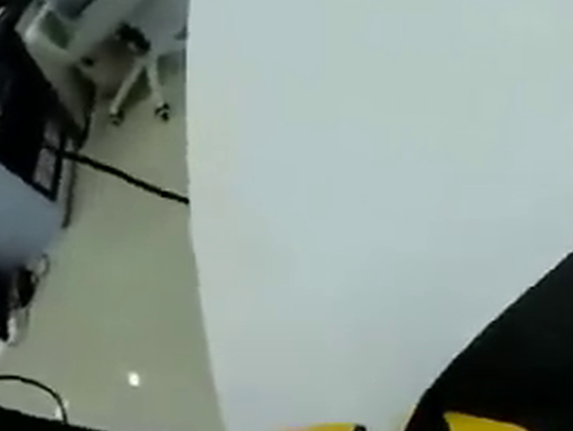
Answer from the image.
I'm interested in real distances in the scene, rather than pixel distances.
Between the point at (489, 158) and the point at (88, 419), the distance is 1460 mm.
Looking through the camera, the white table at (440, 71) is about 204 mm away.
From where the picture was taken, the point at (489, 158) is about 169 mm away.
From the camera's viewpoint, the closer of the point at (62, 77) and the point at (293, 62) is the point at (293, 62).
